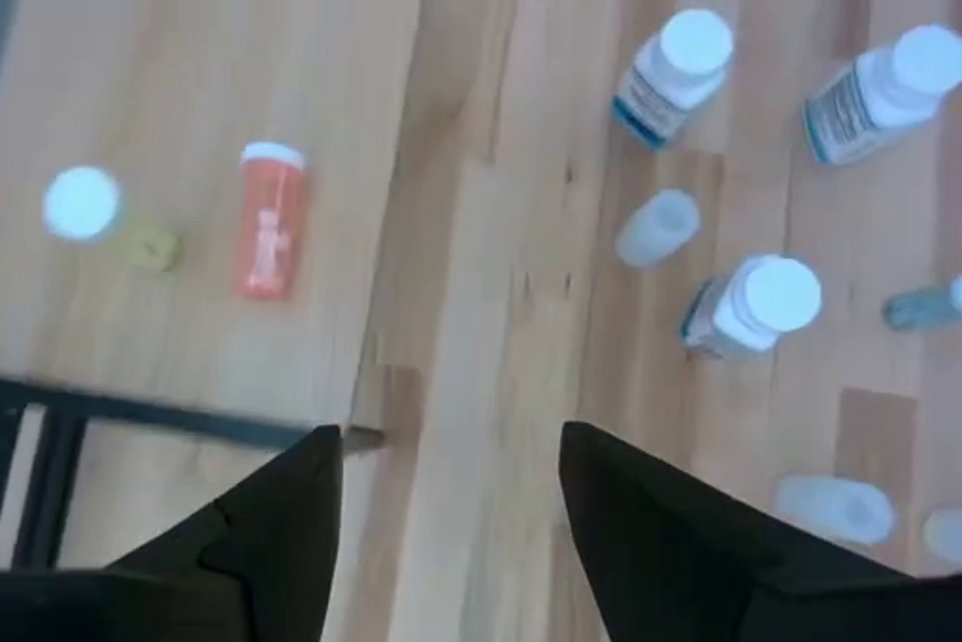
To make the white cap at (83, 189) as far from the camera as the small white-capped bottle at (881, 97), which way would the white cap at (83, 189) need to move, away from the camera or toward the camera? away from the camera
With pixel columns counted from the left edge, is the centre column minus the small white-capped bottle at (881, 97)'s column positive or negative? negative
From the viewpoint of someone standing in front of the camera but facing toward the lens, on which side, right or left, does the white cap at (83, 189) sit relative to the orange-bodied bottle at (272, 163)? right
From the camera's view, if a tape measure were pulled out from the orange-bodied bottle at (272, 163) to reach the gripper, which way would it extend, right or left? right
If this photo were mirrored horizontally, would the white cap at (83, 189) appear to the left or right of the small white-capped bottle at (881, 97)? right
